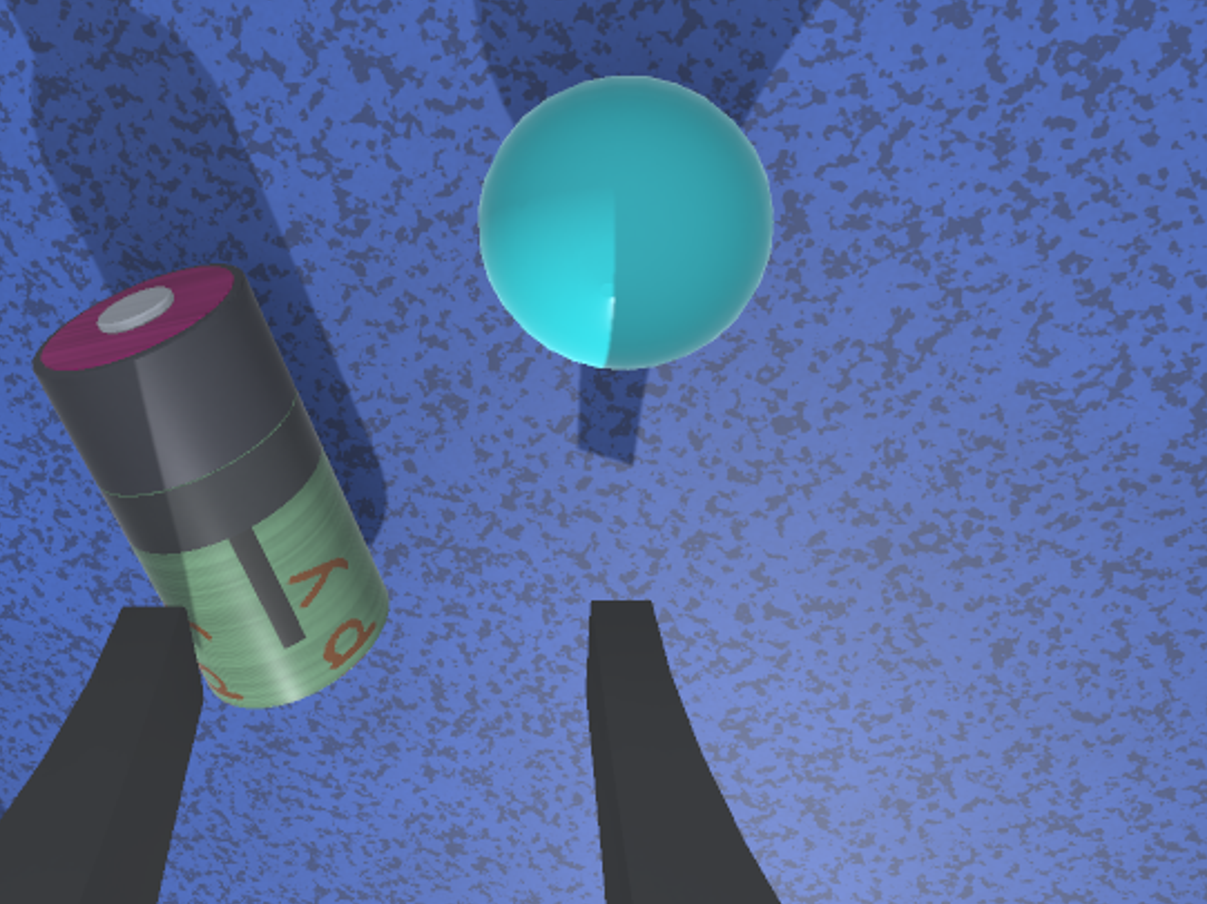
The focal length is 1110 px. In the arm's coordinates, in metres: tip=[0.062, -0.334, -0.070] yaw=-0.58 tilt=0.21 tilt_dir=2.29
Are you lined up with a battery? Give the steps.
Battery: pixel (219, 481)
Where the gripper would land: (437, 519)
Offset right in the image ≈ -0.019 m
Offset up in the image ≈ 0.021 m
Image right, in the arm's axes = (cos(yaw), sin(yaw)) = (cos(-0.58), sin(-0.58)) = (0.836, -0.548)
Image up, in the arm's axes = (-sin(yaw), cos(yaw)) = (0.548, 0.836)
Move = offset right × image right + offset up × image up = -0.019 × (0.836, -0.548) + 0.021 × (0.548, 0.836) = (-0.004, 0.028) m
Target = tip + move = (0.062, -0.334) + (-0.004, 0.028) = (0.058, -0.306) m
Length of the move = √((-0.004)² + 0.028²) = 0.028 m
Lined up (within 0.02 m)? 0.028 ≥ 0.02, so no
